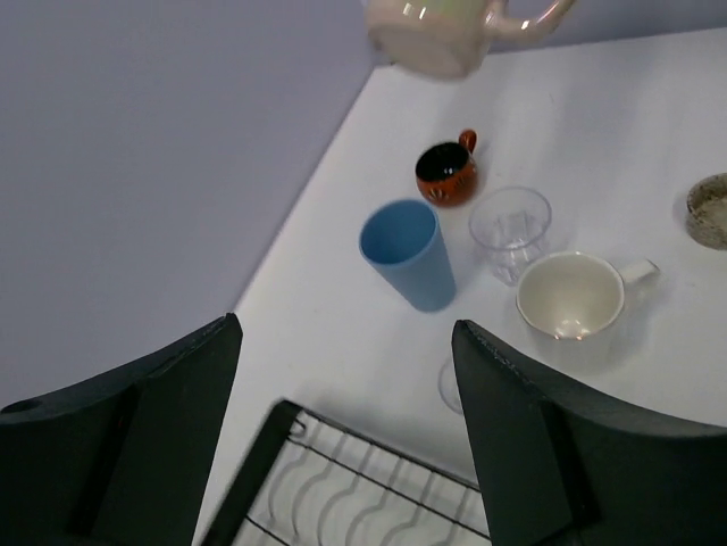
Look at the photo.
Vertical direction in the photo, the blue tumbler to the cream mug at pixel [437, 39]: up.
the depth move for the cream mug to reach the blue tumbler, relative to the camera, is farther
